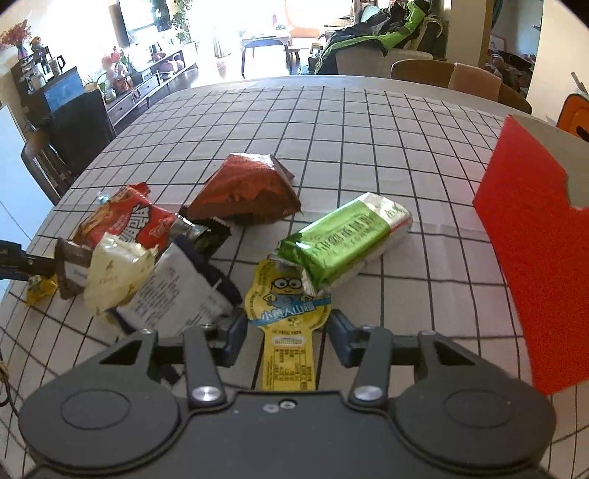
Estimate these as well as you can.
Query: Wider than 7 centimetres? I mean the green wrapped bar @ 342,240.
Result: No.
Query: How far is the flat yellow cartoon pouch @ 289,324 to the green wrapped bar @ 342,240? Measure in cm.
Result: 7.2
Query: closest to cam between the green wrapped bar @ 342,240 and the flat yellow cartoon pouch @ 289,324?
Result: flat yellow cartoon pouch
